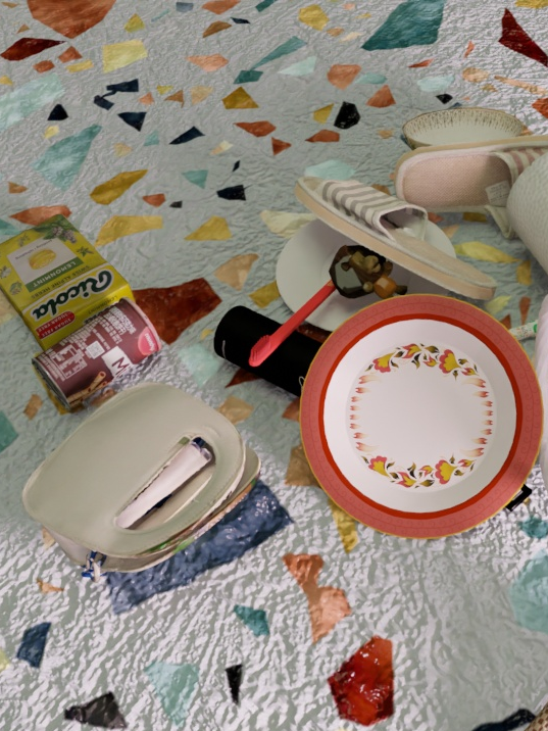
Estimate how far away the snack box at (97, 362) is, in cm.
100.9
